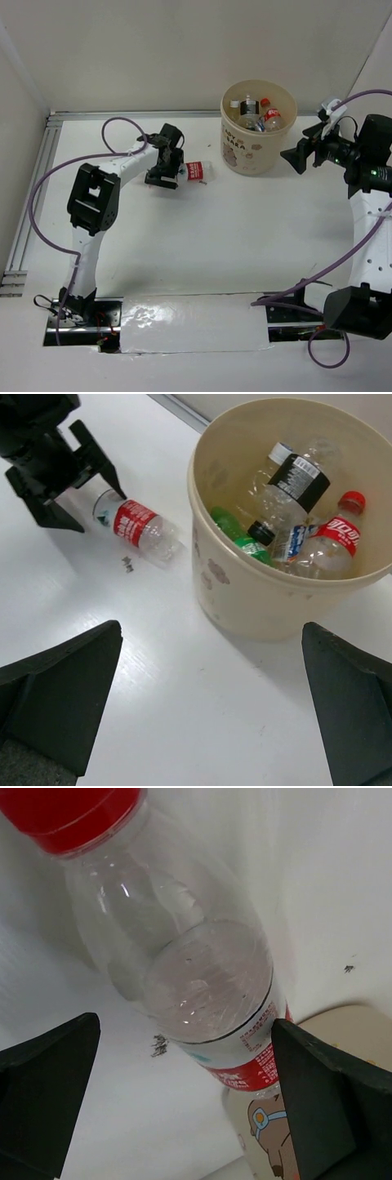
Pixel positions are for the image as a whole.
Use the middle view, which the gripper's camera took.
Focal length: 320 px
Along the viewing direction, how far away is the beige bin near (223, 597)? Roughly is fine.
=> That's 37 cm.
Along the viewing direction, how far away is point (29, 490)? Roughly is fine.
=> That's 45 cm.
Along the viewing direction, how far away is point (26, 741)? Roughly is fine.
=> That's 8 cm.
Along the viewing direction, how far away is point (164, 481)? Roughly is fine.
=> That's 60 cm.
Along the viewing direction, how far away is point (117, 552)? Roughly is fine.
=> That's 54 cm.
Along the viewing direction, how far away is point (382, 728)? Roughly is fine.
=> That's 7 cm.
